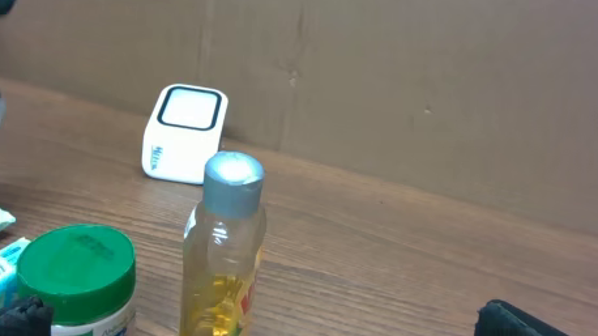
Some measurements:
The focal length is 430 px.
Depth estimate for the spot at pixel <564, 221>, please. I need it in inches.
23.6 in
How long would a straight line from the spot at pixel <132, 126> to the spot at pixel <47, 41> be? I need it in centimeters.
24.1 cm
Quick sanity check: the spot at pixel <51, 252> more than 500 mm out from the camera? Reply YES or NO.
NO
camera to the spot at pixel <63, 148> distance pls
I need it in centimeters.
53.7 cm
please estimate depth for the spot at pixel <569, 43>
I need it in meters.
0.520 m
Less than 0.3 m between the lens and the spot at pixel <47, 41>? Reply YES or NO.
NO
